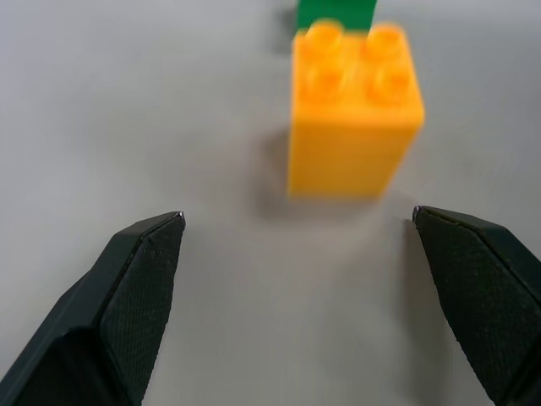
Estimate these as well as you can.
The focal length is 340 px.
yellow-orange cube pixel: x=355, y=110
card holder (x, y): Card holder not found
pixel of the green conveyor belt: Green conveyor belt not visible
